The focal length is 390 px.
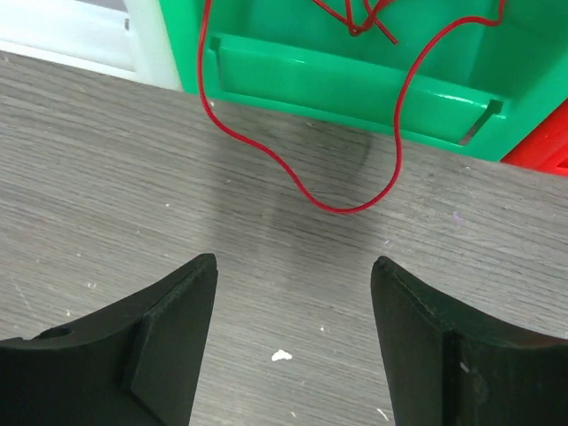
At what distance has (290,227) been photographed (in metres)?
0.185

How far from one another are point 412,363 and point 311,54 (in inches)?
3.80

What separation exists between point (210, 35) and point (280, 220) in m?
0.089

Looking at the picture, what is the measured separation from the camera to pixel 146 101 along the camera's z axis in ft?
0.583

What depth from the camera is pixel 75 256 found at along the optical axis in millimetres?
201

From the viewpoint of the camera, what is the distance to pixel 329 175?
177 millimetres

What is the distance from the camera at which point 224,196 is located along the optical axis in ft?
0.607

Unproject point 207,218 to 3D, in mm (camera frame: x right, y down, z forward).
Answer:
(-37, 3, 188)

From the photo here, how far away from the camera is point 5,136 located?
0.189 m

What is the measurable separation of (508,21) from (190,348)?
153 millimetres

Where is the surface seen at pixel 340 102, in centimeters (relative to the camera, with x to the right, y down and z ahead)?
(2.0, -3.8, 13.3)

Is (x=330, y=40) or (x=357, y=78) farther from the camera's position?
(x=330, y=40)

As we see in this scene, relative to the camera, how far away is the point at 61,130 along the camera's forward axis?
185 millimetres

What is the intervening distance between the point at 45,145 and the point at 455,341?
19.6 cm

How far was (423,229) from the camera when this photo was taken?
17.9 centimetres

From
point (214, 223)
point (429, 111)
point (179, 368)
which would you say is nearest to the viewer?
point (179, 368)

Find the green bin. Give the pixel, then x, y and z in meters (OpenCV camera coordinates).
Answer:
(353, 89), at (0.023, -0.041, 0.128)

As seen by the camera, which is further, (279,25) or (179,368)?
(279,25)
